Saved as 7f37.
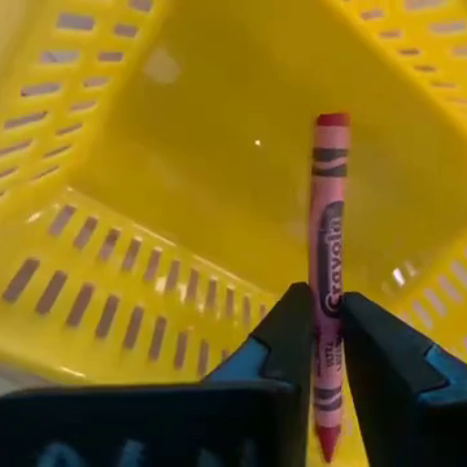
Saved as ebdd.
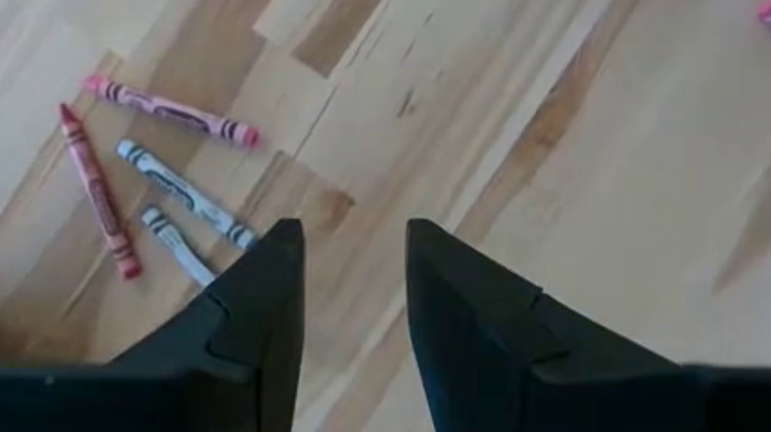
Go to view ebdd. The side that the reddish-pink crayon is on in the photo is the left.
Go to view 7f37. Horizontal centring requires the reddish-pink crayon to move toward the left.
